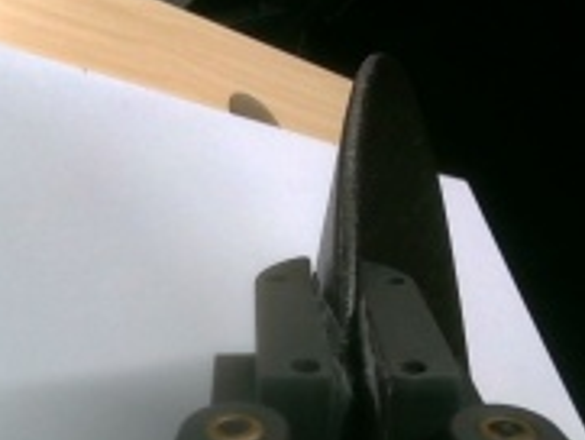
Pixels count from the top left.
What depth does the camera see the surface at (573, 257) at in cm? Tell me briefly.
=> 122.0 centimetres or so.
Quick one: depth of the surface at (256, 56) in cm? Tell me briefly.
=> Close to 51.6 centimetres.
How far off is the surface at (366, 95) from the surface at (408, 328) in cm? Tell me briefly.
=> The distance is about 9.5 centimetres.
